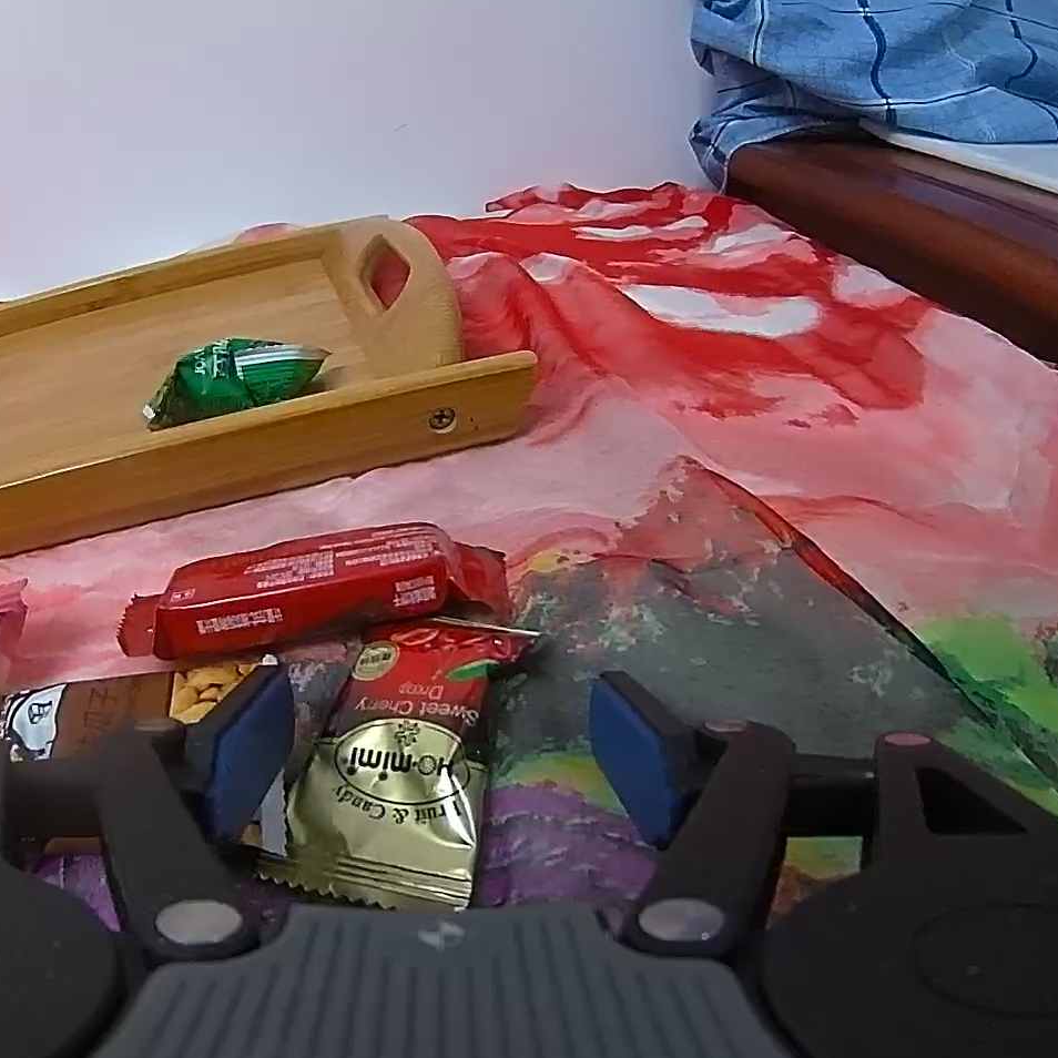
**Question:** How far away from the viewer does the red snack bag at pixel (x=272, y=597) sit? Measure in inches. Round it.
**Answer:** 7

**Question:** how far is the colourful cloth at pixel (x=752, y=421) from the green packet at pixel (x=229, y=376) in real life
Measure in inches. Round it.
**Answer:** 7

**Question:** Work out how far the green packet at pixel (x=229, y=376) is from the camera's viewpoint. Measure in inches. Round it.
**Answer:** 10

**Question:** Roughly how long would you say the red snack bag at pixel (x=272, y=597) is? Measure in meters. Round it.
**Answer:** 0.09

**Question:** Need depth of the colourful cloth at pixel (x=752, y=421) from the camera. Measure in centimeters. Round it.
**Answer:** 26

